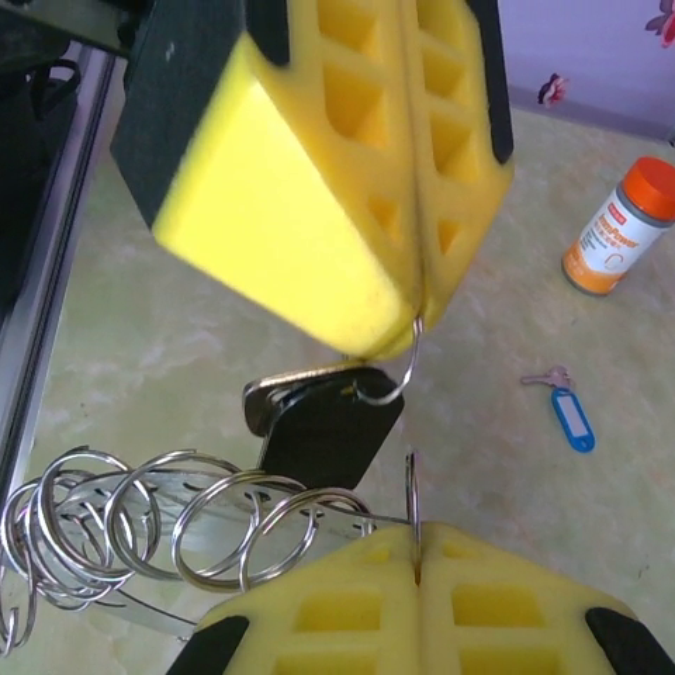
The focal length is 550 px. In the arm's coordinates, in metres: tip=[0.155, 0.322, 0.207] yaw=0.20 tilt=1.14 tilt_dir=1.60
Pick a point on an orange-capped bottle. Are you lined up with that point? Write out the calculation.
Orange-capped bottle: pixel (653, 193)
Spot straight below the gripper: below the picture
Gap right in the picture ~ 0.216 m
Gap up in the picture ~ 0.295 m
Picture right, in the arm's axes = (cos(yaw), sin(yaw)) = (cos(0.20), sin(0.20)) = (0.980, 0.199)
Picture up, in the arm's axes = (-sin(yaw), cos(yaw)) = (-0.199, 0.980)
Move = gap right * picture right + gap up * picture up = 0.216 * (0.980, 0.199) + 0.295 * (-0.199, 0.980) = (0.153, 0.332) m
New position = tip + move = (0.155, 0.322) + (0.153, 0.332) = (0.308, 0.654) m
Length of the move = sqrt(0.153**2 + 0.332**2) = 0.366 m
Lined up (within 0.02 m)? 0.366 >= 0.02, so no
